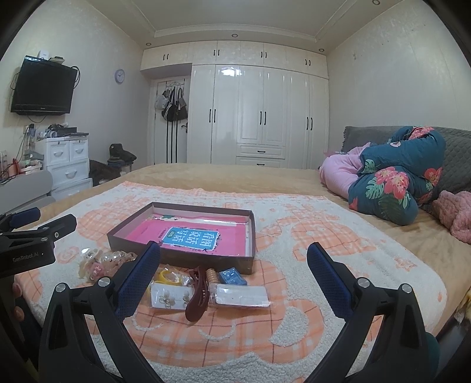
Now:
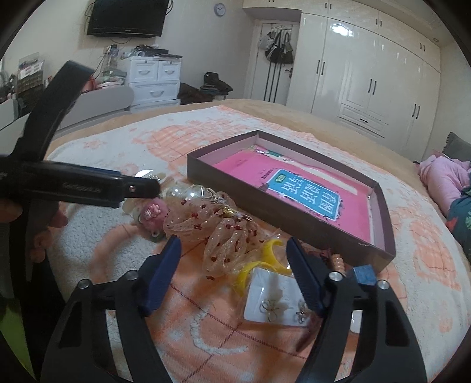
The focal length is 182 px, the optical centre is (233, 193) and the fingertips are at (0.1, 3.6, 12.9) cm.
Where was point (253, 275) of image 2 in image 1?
[151, 286]
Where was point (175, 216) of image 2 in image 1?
[108, 268]
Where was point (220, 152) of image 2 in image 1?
[128, 226]
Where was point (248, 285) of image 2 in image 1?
[150, 291]
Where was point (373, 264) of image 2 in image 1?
[239, 266]
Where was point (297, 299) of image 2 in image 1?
[181, 294]
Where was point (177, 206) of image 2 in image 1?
[108, 264]
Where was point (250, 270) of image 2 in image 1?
[150, 285]
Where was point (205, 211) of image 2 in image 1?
[121, 262]
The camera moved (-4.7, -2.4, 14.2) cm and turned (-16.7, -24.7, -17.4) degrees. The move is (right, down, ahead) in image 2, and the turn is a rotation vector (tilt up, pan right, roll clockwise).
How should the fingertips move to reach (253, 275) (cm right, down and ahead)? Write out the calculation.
In image 1: (151, 286)
Lens distortion: too large to triangulate
Depth by eye ≈ 11.7 cm
Right of the camera ≈ 1.4 cm
Down from the camera ≈ 5.7 cm
From the fingertips = (right, down, depth) - fingertips = (1.4, 5.7, 11.7) - (0.1, 3.6, 12.9) = (1.3, 2.1, -1.2) cm
Between the fingers? maybe
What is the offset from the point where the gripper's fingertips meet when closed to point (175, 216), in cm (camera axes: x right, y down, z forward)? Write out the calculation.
In image 1: (108, 268)
Lens distortion: too large to triangulate
Depth by eye ≈ 14.1 cm
Right of the camera ≈ -4.7 cm
Down from the camera ≈ 1.8 cm
From the fingertips = (right, down, depth) - fingertips = (-4.7, 1.8, 14.1) - (0.1, 3.6, 12.9) = (-4.8, -1.8, 1.2) cm
Between the fingers? no
